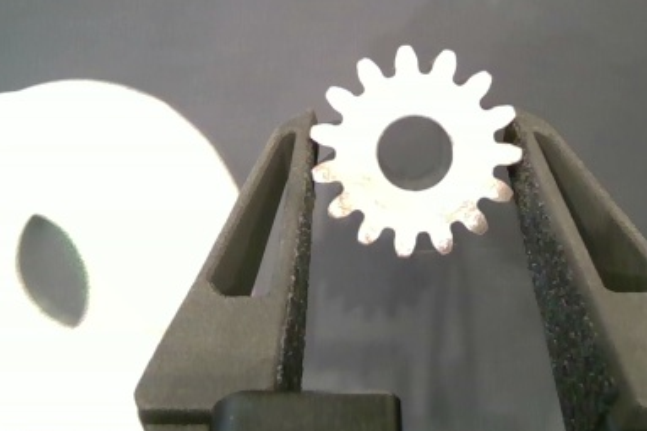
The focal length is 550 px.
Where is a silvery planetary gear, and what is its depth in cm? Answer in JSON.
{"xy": [416, 93], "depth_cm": 10.8}
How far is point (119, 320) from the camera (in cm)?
20.2
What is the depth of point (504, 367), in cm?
19.1
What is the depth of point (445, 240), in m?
0.110
